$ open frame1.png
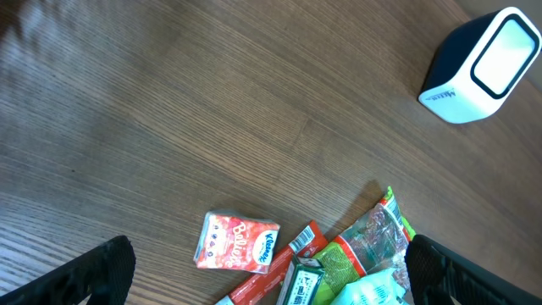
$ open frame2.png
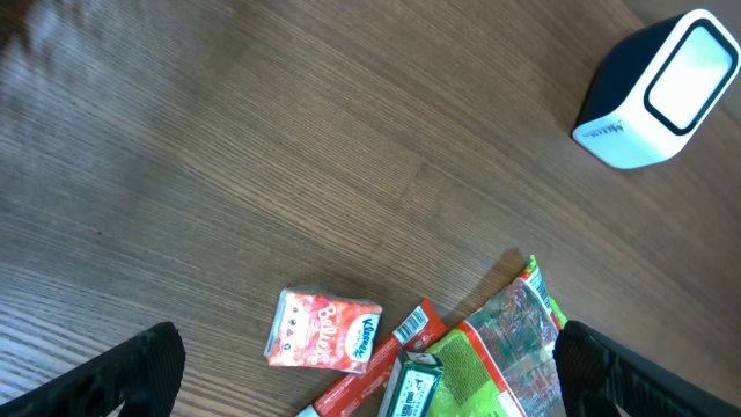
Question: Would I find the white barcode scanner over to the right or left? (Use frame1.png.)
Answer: right

